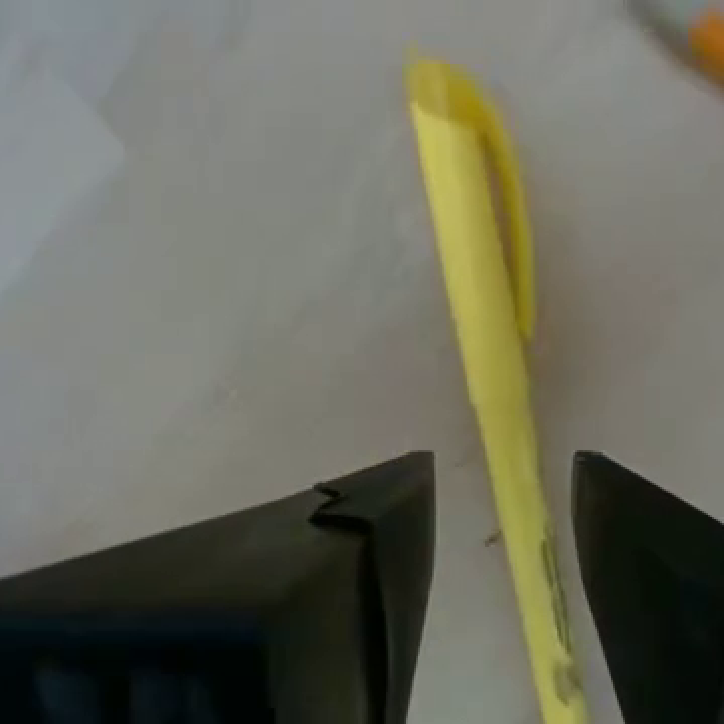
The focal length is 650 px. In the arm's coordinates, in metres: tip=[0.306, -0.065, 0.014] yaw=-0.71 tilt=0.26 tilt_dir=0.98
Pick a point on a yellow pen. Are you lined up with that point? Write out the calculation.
Yellow pen: at (483, 302)
Going straight down, the gripper lands at: (478, 451)
Offset right in the image ≈ 0.000 m
Offset up in the image ≈ 0.030 m
Image right, in the arm's axes = (cos(yaw), sin(yaw)) = (cos(-0.71), sin(-0.71)) = (0.758, -0.652)
Image up, in the arm's axes = (-sin(yaw), cos(yaw)) = (0.652, 0.758)
Move = offset right · image right + offset up · image up = 0.000 · (0.758, -0.652) + 0.030 · (0.652, 0.758) = (0.020, 0.023) m
Goal = tip + move = (0.306, -0.065) + (0.020, 0.023) = (0.326, -0.042) m
Length of the move = √(0.020² + 0.023²) = 0.030 m
Lined up (within 0.02 m)? 0.030 ≥ 0.02, so no
